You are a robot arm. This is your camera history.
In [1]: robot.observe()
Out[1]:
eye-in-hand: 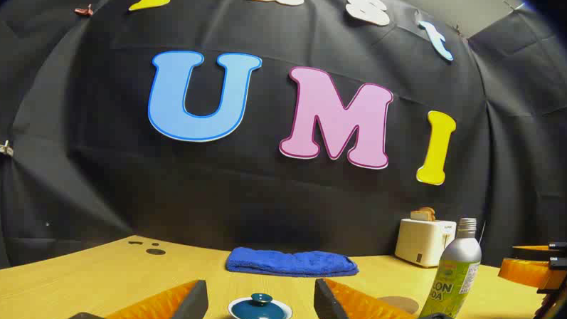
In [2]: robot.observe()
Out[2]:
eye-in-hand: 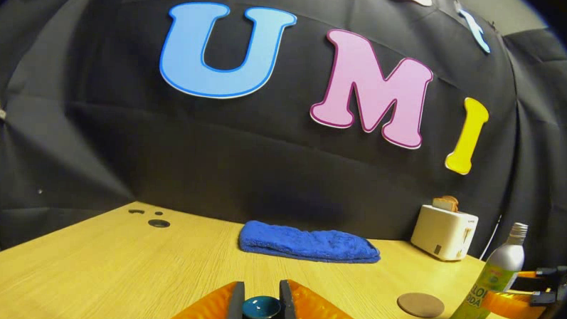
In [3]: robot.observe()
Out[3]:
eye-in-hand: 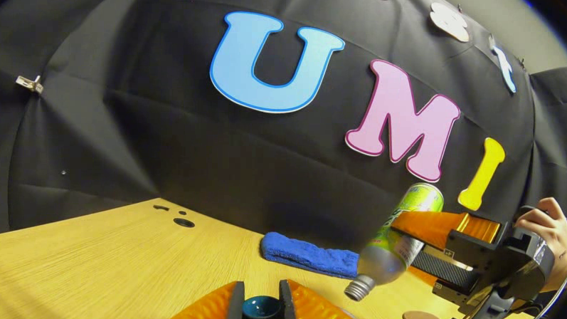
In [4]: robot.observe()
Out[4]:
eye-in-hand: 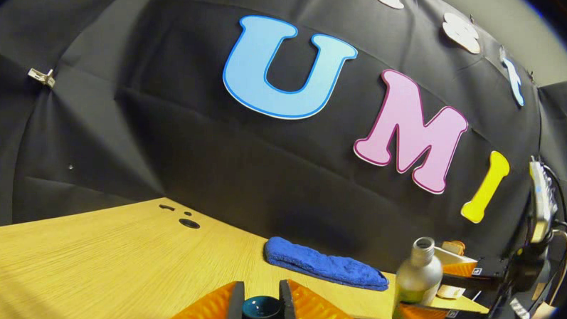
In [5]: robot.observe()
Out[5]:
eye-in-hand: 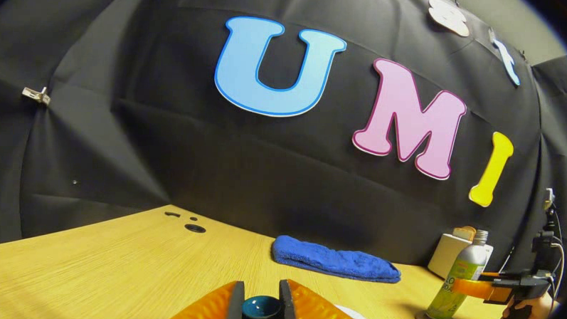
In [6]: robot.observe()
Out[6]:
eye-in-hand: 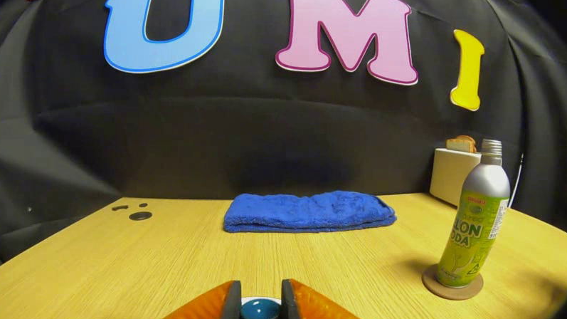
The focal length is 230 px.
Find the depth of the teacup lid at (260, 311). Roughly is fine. 96 mm
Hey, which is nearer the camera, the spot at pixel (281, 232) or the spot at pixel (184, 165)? The spot at pixel (281, 232)
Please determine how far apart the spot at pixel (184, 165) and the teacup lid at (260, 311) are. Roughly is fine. 521 mm
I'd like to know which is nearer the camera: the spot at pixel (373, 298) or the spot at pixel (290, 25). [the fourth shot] The spot at pixel (373, 298)
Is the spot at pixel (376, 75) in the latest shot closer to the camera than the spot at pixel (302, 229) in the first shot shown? Yes
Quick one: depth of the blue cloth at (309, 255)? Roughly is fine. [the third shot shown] 540 mm
